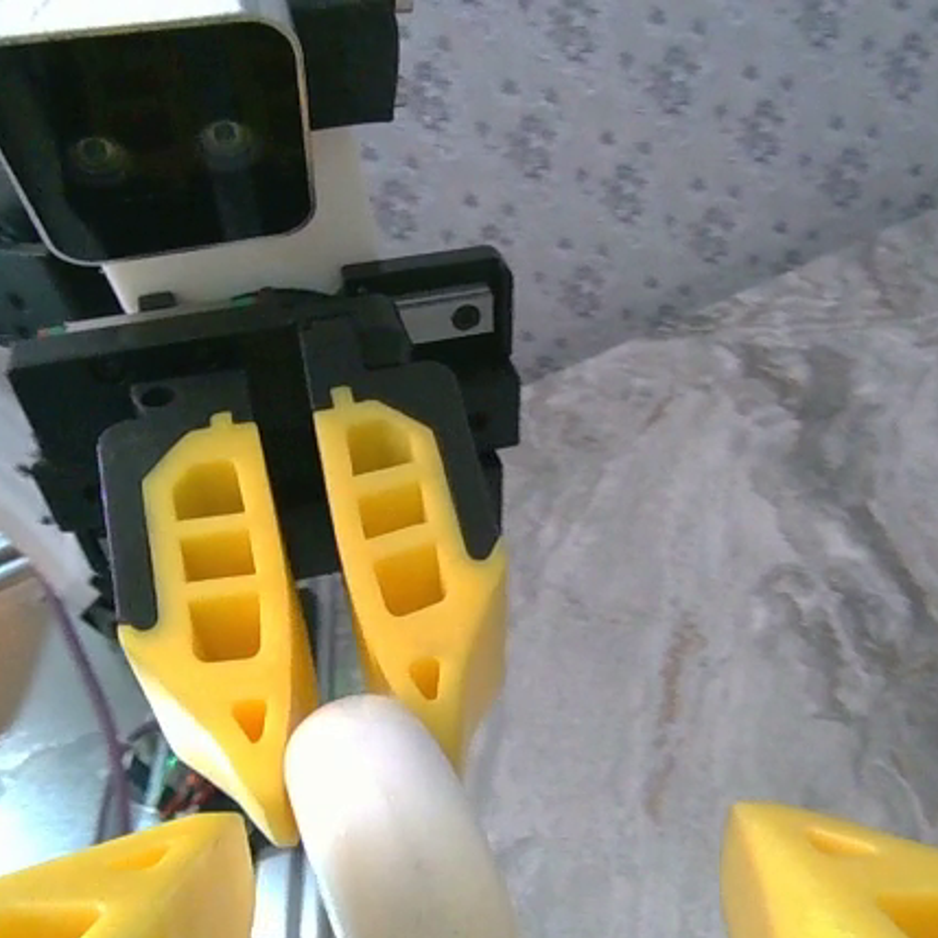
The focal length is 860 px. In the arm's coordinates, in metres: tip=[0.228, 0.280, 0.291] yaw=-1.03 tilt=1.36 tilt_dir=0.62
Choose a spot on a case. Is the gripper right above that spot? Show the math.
Case: at (405, 875)
Where the gripper would land: (519, 895)
Error right in the image ≈ -0.011 m
Error up in the image ≈ 0.001 m
Image right, in the arm's axes = (cos(yaw), sin(yaw)) = (cos(-1.03), sin(-1.03)) = (0.515, -0.857)
Image up, in the arm's axes = (-sin(yaw), cos(yaw)) = (0.857, 0.515)
Move = error right · image right + error up · image up = -0.011 · (0.515, -0.857) + 0.001 · (0.857, 0.515) = (-0.005, 0.010) m
Target = tip + move = (0.228, 0.280) + (-0.005, 0.010) = (0.223, 0.290) m
Distance to move = √((-0.005)² + 0.010²) = 0.011 m
Lined up (within 0.02 m)? 0.011 < 0.02, so yes
